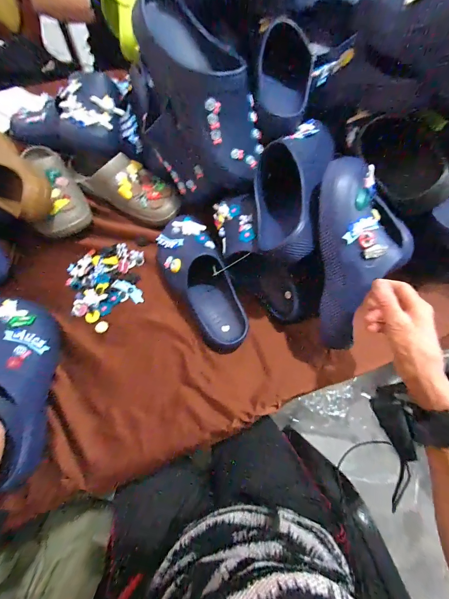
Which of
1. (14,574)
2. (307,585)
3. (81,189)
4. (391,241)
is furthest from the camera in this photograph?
(14,574)

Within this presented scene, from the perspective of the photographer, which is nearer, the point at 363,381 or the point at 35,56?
the point at 363,381

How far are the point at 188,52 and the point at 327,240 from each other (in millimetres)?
357

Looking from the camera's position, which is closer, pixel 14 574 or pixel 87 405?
pixel 87 405

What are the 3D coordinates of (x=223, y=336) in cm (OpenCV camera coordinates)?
(-0.1, 6.3, 48.0)

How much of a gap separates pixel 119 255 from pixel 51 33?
1265 mm

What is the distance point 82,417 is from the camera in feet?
1.48

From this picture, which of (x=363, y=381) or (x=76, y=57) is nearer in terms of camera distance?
(x=363, y=381)

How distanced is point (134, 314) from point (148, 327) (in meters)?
0.04

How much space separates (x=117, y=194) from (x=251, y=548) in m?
0.63

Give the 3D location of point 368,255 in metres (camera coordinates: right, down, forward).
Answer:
(0.191, -0.059, 0.342)

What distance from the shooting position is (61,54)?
1150 millimetres

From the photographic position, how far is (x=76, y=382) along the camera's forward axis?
0.46 meters

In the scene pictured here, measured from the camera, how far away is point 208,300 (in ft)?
1.61

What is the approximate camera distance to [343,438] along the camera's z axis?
2.978ft

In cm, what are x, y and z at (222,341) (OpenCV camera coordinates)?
(-0.2, 7.3, 47.6)

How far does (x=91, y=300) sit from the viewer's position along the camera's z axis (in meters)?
0.52

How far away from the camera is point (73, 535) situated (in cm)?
76.7

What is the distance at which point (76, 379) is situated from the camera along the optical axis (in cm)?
46.4

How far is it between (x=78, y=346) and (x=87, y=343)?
14 mm

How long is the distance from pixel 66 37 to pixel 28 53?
0.17m

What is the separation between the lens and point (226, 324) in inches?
19.29

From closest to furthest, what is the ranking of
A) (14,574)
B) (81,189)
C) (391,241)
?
(391,241), (81,189), (14,574)
